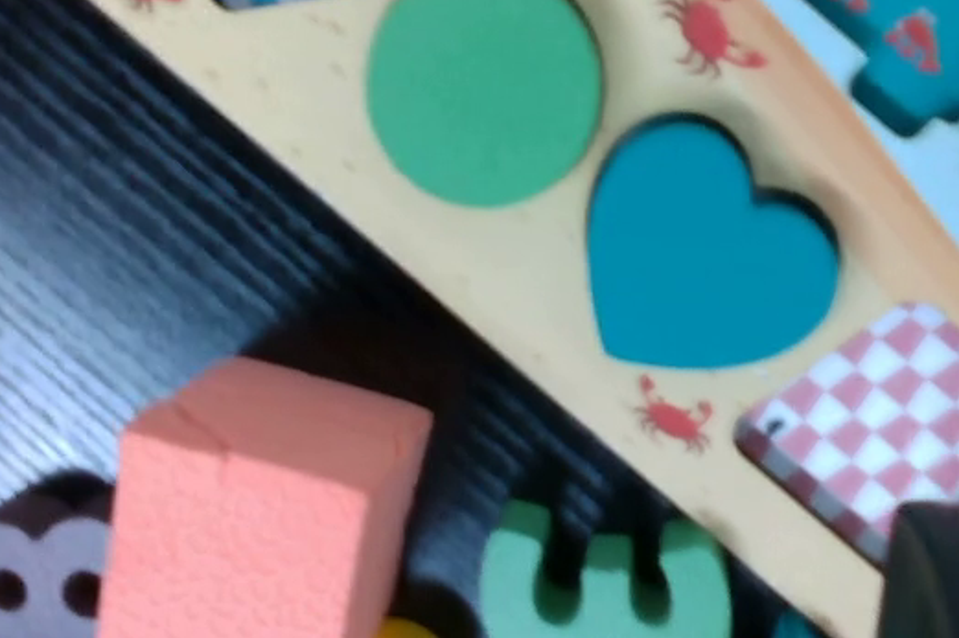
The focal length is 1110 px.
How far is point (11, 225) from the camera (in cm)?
17.1
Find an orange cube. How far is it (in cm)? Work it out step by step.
Position in the image: (254, 528)
Endpoints: (115, 499), (399, 562)
Span in the image = sqrt((399 - 115)^2 + (562 - 499)^2) = 291 px
Physical span: about 4.1 cm
Depth = focal length * physical span / span in the image = 1110 * 4.1 / 291 = 15.6 cm
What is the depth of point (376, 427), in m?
0.156
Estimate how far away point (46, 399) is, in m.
0.176
